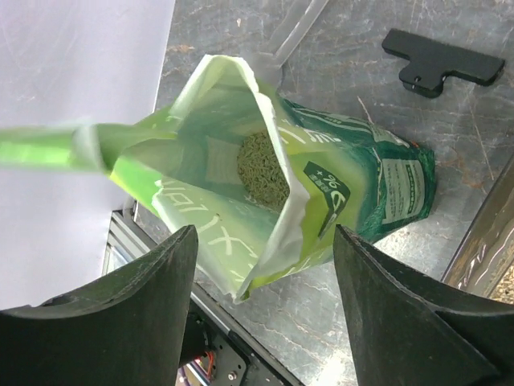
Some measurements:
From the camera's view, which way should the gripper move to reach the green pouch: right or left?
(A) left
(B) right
B
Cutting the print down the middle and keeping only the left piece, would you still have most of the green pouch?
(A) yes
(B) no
B
